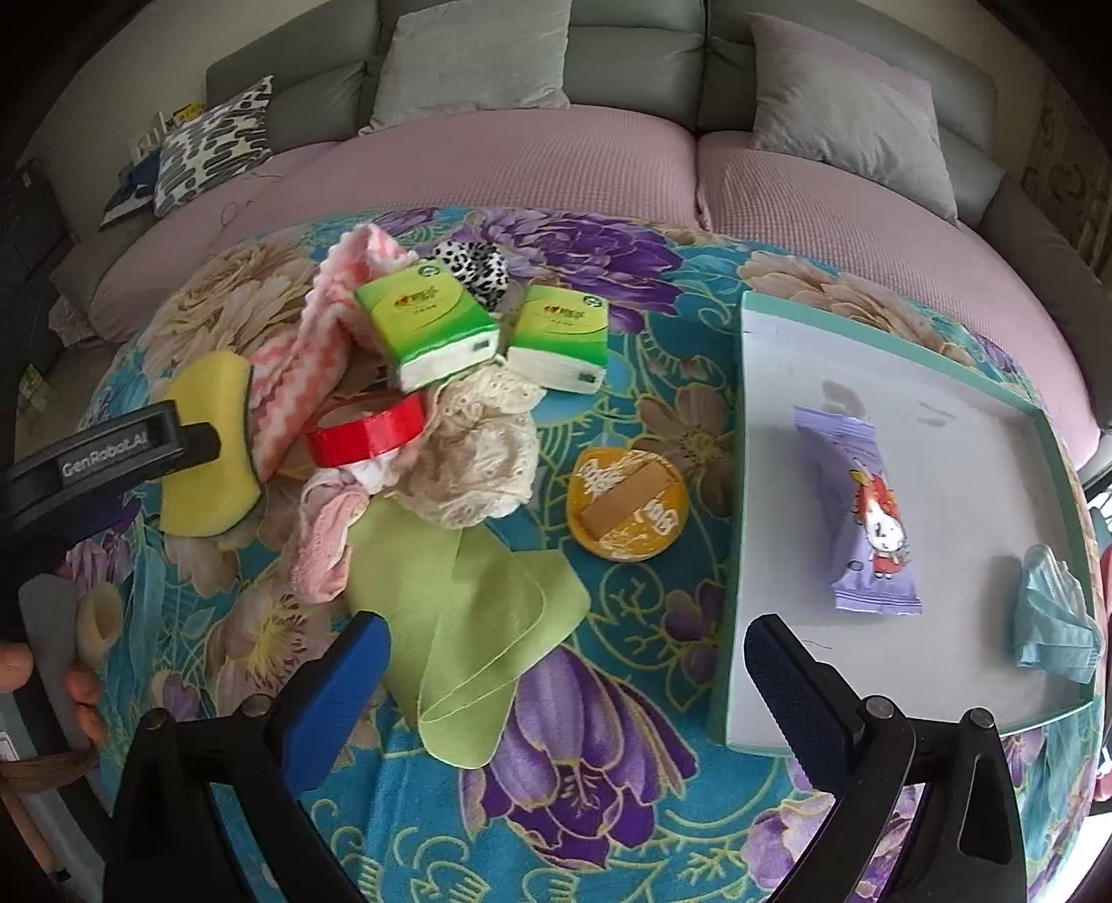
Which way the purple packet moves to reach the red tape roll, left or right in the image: left.
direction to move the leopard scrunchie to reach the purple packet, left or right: right
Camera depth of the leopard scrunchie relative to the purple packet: farther.
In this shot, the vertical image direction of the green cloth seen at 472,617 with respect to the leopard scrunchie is down.
